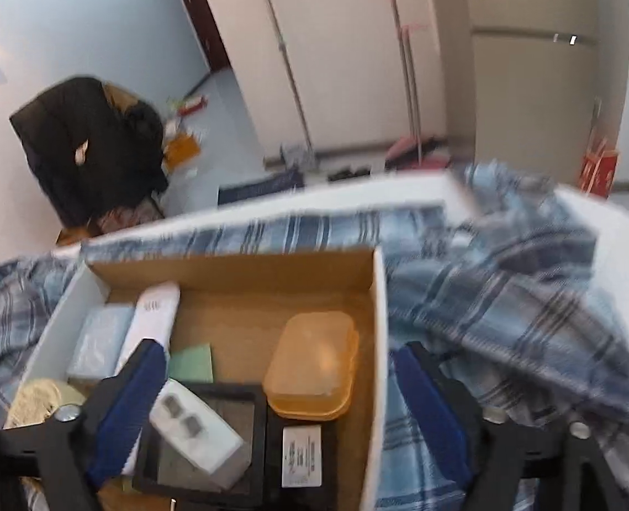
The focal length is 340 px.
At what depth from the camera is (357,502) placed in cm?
13.7

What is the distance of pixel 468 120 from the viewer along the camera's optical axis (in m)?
1.11

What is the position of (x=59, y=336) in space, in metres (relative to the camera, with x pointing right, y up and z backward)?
(-0.200, -0.066, -0.208)

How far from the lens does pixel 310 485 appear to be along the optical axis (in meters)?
0.13

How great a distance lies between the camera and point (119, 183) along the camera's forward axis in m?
1.24

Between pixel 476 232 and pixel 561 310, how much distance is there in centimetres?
8.9

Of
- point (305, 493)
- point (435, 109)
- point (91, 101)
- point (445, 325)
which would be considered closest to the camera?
point (305, 493)

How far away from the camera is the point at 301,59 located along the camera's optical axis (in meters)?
1.32

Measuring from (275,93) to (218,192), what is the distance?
0.59 meters

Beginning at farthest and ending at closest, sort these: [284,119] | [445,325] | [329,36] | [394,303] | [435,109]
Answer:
[284,119]
[435,109]
[329,36]
[394,303]
[445,325]

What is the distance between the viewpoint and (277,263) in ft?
0.70

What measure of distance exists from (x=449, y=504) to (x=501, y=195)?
0.711 ft

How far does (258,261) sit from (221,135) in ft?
7.66

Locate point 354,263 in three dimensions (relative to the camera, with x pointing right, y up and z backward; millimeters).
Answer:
(24, -5, -202)

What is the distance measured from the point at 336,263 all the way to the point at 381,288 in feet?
0.14

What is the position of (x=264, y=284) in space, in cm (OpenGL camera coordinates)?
(-3.4, -2.0, -23.0)

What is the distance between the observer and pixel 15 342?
0.793 ft

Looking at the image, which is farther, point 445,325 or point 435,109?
point 435,109

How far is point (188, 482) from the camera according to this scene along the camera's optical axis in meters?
0.13

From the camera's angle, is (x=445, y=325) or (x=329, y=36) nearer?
(x=445, y=325)

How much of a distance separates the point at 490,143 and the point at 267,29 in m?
1.02

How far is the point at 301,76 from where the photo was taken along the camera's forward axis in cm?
138.1

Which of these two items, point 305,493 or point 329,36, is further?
point 329,36
